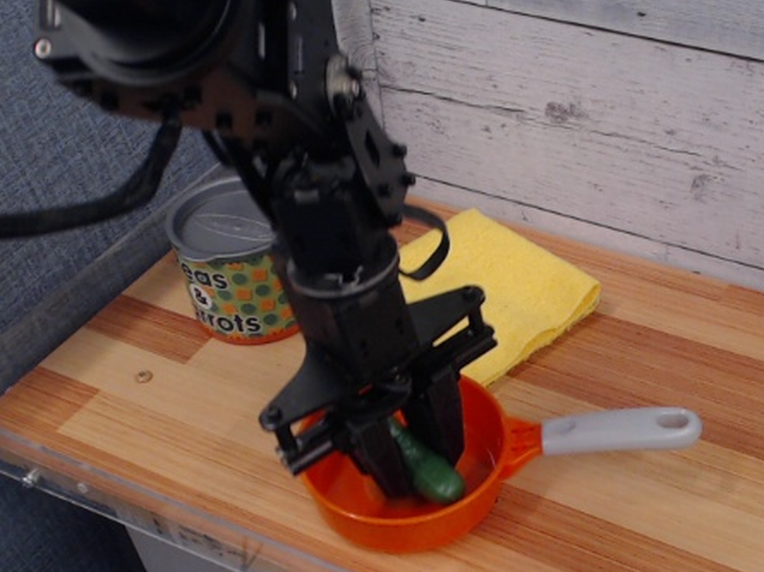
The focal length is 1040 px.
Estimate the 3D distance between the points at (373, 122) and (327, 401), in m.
0.104
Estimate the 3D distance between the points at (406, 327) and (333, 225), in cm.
5.6
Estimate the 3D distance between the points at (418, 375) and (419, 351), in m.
0.018
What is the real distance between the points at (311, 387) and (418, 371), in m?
0.045
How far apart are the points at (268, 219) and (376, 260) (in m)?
0.039
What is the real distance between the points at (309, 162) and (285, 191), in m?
0.018
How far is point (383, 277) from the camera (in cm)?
36.2
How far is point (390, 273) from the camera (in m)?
0.365
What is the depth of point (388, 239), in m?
0.376
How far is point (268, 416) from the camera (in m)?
0.386
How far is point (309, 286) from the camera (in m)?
0.363
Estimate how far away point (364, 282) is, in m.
0.359
